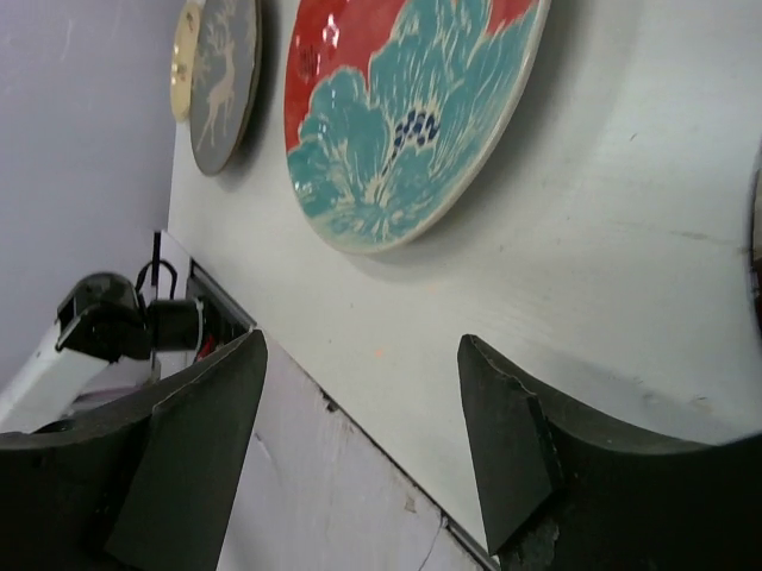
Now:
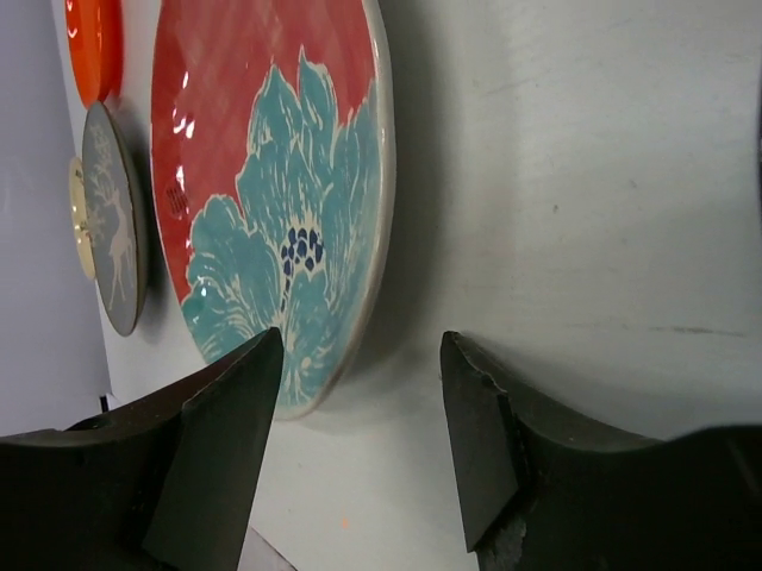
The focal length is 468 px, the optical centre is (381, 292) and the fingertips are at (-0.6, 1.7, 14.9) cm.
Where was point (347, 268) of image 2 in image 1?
[457, 147]
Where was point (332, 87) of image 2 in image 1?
[491, 1]
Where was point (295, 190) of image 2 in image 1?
[427, 79]
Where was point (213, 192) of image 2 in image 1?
[345, 63]
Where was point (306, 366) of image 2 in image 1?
[397, 217]
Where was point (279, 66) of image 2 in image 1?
out of view
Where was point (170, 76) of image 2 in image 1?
out of view
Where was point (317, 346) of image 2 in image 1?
[411, 203]
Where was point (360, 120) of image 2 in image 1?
[508, 33]
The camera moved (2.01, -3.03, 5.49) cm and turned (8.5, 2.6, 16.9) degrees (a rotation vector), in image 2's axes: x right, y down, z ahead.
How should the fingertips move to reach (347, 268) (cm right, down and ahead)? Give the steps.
In image 1: (457, 147)
Lens distortion: small
Without the rotation = (457, 147) rotated by (-8.5, -2.6, -16.9) degrees = (400, 208)
Shift in y = 208 - 268 = -60 px
Pixels from centre = 208 - 292 = -84 px
Depth = (focal length * move down - pixels from centre * move ahead) / shift = (468 * (-3.03) - (-84) * 5.49) / (-60) = (-1418.04 - (-461.16)) / (-60) = -956.88 / (-60) = 15.9 cm
Right of the camera = (x - centre x) * depth / focal length = (347 - 381) * 15.9 / 468 = -1.2 cm
Down from the camera = (y - centre y) * depth / focal length = (268 - 292) * 15.9 / 468 = -0.8 cm
From the fingertips = (right, down, depth) - fingertips = (-1.2, -0.8, 15.9) - (-0.6, 1.7, 14.9) = (-0.6, -2.5, 1.0) cm
Between the fingers? no
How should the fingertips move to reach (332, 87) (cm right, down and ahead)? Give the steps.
In image 1: (491, 1)
Lens distortion: small
Without the rotation = (491, 1) rotated by (-8.5, -2.6, -16.9) degrees = (389, 76)
Shift in x = 389 - 332 = 57 px
Pixels from centre = 389 - 381 = 8 px
Depth = (focal length * move right - pixels from centre * move ahead) / shift = (468 * 2.01 - 8 * 5.49) / 57 = (940.68 - 43.92) / 57 = 896.76 / 57 = 15.7 cm
Right of the camera = (x - centre x) * depth / focal length = (332 - 381) * 15.7 / 468 = -1.6 cm
Down from the camera = (y - centre y) * depth / focal length = (87 - 292) * 15.7 / 468 = -6.9 cm
From the fingertips = (right, down, depth) - fingertips = (-1.6, -6.9, 15.7) - (-0.6, 1.7, 14.9) = (-1.0, -8.6, 0.8) cm
Between the fingers? no
